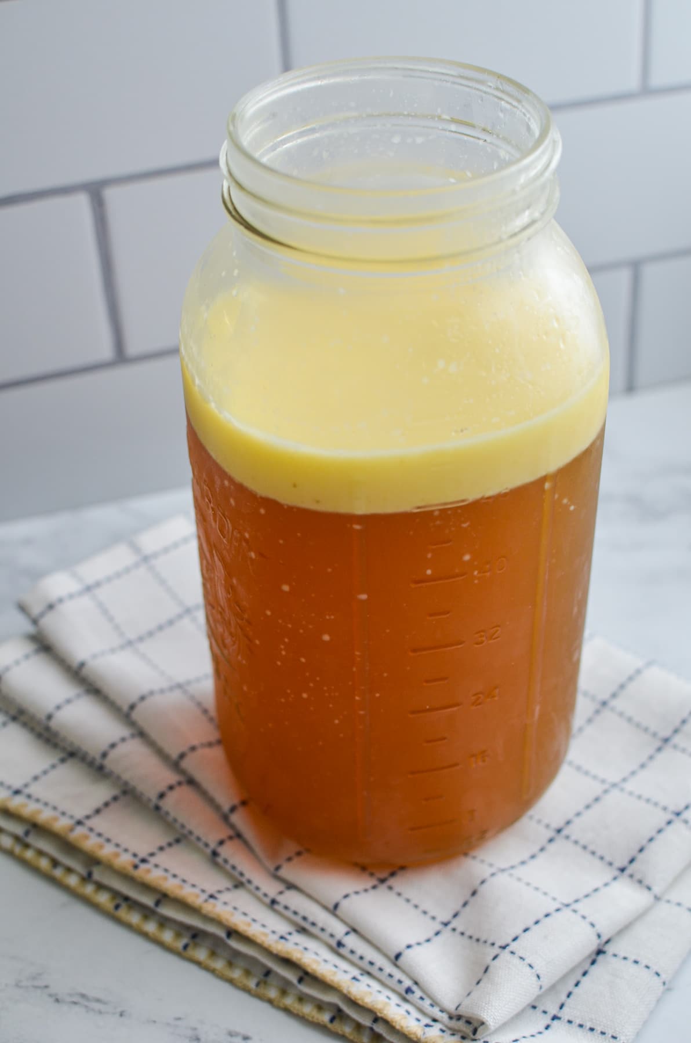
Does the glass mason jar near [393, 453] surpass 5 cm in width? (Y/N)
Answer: Y.
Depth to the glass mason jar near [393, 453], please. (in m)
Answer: 0.501 m.
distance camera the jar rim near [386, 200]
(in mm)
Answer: 482 mm.
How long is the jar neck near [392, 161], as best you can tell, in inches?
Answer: 3.6 in.
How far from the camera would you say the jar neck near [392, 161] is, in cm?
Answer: 56.4 cm.
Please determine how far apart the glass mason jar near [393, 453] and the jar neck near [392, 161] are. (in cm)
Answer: 10.6 cm.
